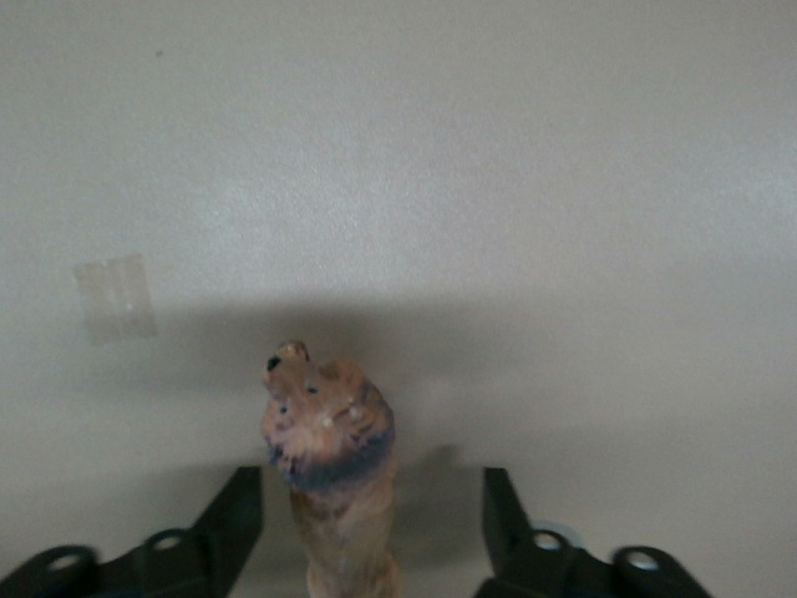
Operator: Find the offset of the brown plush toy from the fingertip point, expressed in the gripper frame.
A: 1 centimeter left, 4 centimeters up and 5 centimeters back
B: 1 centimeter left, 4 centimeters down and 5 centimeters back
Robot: A: 1 centimeter left, 4 centimeters up and 5 centimeters back
